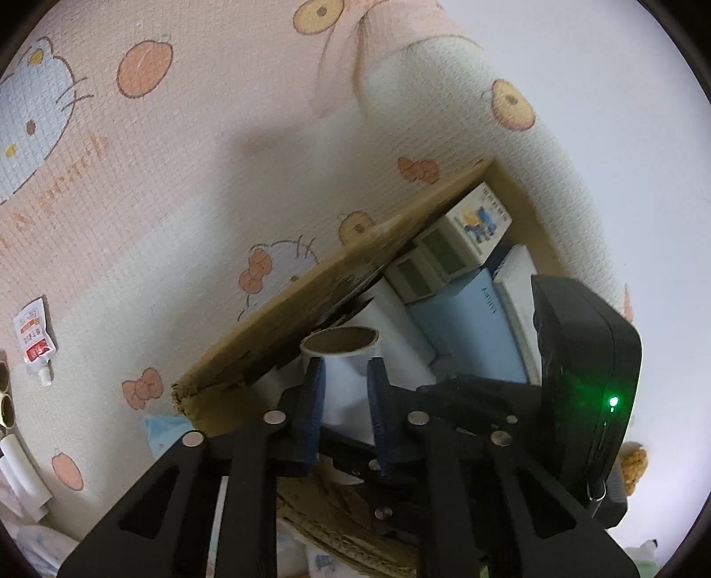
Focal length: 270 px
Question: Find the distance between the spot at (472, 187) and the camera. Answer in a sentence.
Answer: It's about 8.4 in away.

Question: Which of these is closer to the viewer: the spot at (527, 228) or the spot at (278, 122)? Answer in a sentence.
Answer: The spot at (527, 228) is closest.

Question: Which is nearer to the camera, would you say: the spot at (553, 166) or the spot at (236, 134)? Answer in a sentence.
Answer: The closer one is the spot at (553, 166).

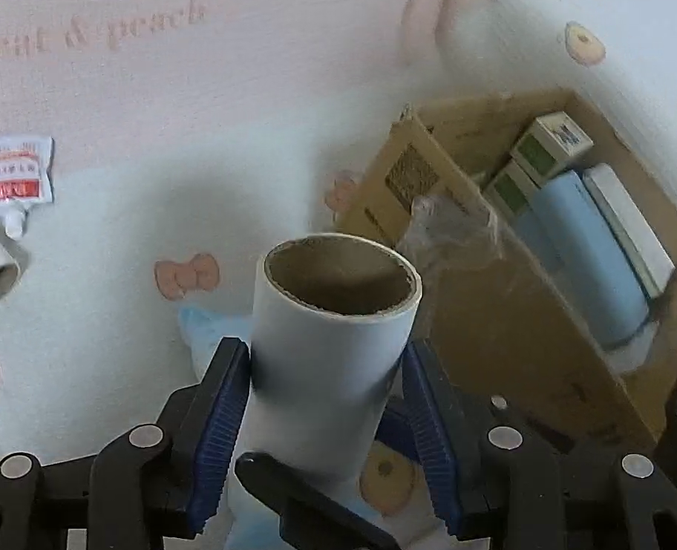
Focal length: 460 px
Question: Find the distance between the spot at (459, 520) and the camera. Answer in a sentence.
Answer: It's about 2.6 in away.

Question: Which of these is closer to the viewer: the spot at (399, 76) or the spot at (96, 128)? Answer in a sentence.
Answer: The spot at (96, 128) is closest.

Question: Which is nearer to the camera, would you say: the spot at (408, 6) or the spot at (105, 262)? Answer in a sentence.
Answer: The closer one is the spot at (105, 262).

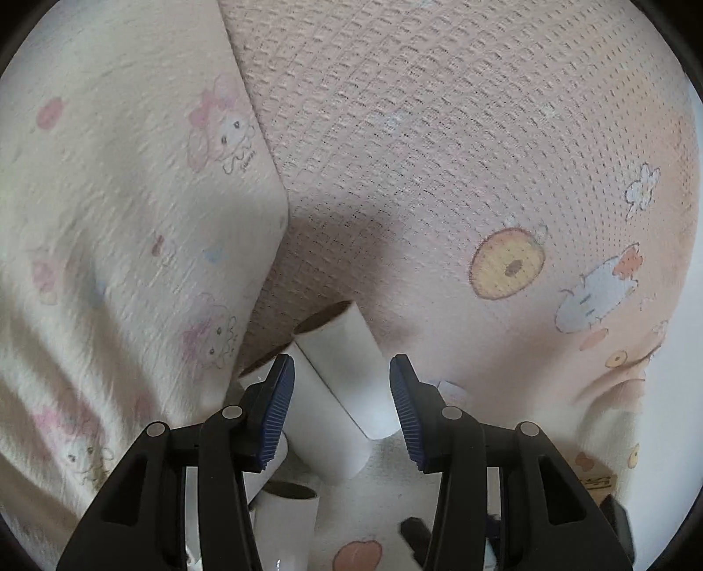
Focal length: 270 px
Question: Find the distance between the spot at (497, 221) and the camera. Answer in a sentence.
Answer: It's about 5.5 in away.

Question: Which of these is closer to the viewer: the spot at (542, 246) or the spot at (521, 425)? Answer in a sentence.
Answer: The spot at (521, 425) is closest.

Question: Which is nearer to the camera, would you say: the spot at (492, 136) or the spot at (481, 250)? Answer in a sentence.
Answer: The closer one is the spot at (492, 136).

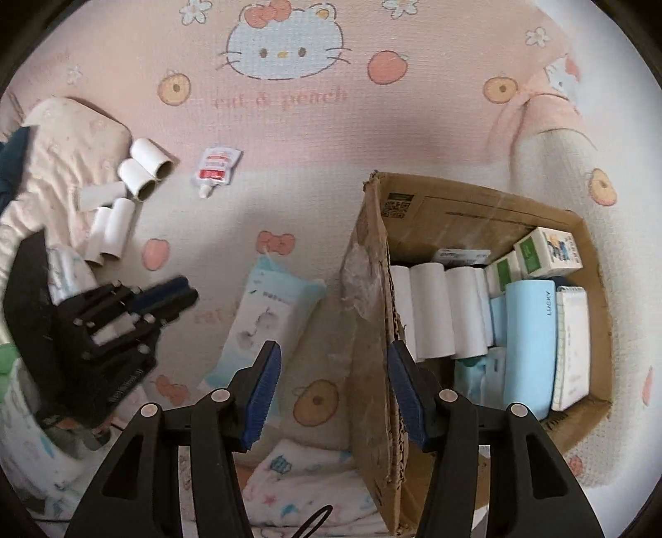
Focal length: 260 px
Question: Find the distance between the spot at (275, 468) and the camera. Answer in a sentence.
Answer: It's about 9.6 in away.

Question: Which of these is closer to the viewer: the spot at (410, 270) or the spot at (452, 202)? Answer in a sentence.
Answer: The spot at (452, 202) is closest.

